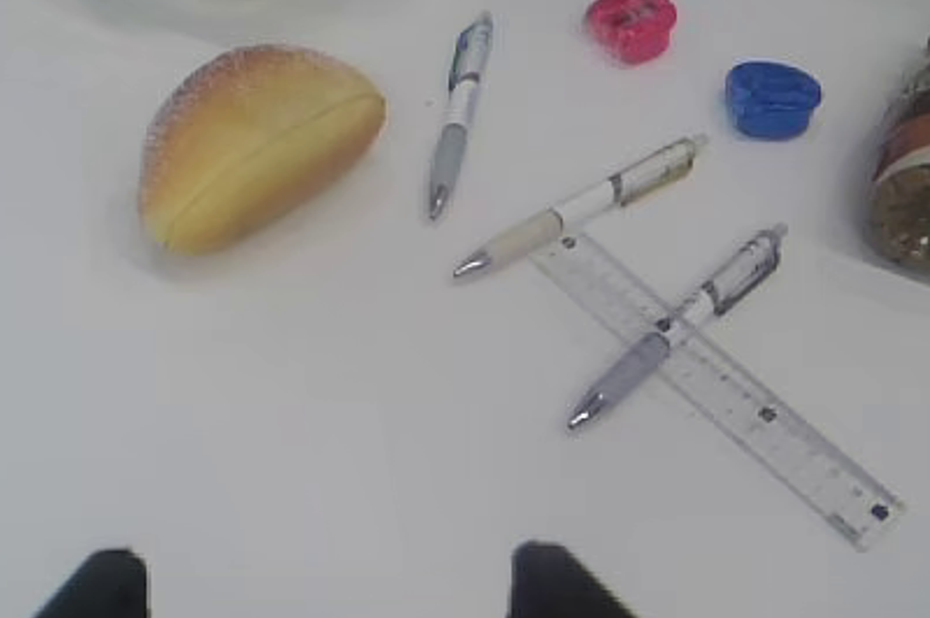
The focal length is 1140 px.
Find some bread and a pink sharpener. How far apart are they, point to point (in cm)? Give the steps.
Bread: at (266, 124), depth ≈ 44.2 cm
Pink sharpener: at (633, 24), depth ≈ 55.7 cm
Gap across the image ≈ 18.7 cm
Depth gap = 55.7 - 44.2 = 11.5 cm
Straight-line distance = sqrt(gap across the image^2 + depth gap^2) = sqrt(18.7^2 + 11.5^2) = 22.0 cm
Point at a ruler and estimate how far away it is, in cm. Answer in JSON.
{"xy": [833, 484], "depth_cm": 41.2}
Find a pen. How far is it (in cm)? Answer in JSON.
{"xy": [747, 272], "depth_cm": 46.8}
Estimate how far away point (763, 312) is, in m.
0.462
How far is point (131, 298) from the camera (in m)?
0.456
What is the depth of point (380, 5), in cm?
58.5
